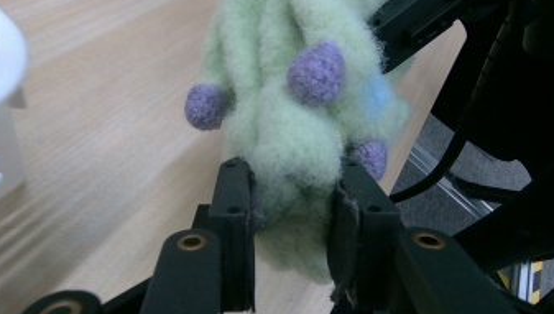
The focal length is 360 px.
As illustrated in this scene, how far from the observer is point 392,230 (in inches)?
2.81

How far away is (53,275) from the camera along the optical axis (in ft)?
0.443

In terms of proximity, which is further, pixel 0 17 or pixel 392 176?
pixel 392 176

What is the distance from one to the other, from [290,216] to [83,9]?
0.604 feet

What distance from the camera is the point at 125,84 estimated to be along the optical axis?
18.8 cm

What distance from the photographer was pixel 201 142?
193mm

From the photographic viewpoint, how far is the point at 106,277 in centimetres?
14.3

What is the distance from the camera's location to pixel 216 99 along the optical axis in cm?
10.9

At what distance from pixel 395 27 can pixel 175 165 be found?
0.120 metres

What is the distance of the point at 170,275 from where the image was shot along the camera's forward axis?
5.9cm

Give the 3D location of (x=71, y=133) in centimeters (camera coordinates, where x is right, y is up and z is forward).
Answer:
(-9.7, 1.1, 16.3)

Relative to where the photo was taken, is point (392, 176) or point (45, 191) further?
point (392, 176)

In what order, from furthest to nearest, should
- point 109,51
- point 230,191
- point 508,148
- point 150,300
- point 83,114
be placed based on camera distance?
point 508,148, point 109,51, point 83,114, point 230,191, point 150,300

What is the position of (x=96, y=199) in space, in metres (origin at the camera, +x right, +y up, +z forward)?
(-0.081, -0.019, 0.155)

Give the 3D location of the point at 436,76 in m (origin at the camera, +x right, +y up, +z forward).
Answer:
(0.144, 0.073, 0.329)

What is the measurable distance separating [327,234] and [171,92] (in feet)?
0.456

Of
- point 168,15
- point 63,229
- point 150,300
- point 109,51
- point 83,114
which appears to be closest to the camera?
point 150,300

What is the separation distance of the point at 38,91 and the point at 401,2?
6.41 inches

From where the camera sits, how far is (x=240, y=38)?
10.3 centimetres

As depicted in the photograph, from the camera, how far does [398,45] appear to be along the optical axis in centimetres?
12.5

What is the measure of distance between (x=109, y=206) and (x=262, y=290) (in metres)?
0.081

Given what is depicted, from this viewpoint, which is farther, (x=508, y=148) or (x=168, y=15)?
(x=508, y=148)

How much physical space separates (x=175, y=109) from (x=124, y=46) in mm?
48
